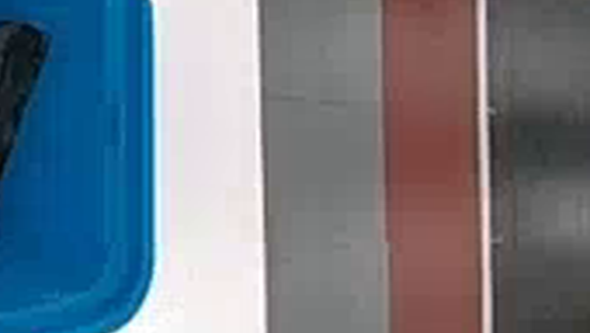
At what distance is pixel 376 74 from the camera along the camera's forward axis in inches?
89.65

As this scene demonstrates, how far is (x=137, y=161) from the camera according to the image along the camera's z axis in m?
0.262

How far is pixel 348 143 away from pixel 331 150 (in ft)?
0.339

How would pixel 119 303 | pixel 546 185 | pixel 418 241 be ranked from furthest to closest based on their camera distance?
pixel 546 185 > pixel 418 241 > pixel 119 303

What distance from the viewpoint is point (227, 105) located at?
43.0 centimetres

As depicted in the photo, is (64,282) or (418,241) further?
(418,241)

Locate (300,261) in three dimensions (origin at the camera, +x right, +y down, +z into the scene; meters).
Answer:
(0.005, 0.235, 1.901)

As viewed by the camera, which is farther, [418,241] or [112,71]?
[418,241]

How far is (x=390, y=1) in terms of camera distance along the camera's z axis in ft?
7.817

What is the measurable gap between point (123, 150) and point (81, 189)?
0.020m

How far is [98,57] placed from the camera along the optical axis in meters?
0.258

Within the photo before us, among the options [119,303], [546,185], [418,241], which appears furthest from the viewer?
[546,185]

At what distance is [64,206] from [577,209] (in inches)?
165.83

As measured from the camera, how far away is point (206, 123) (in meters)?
0.413

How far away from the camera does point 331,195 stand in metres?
2.045

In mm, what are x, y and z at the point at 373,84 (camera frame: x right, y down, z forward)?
(213, -236, 2260)

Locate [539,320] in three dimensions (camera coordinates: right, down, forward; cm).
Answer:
(103.7, 67.4, 357.2)

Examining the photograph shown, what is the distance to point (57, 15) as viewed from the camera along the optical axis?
0.262m

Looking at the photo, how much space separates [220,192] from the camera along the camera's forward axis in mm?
422

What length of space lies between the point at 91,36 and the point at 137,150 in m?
0.044

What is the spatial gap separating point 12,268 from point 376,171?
2032 millimetres

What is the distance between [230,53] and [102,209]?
196 mm
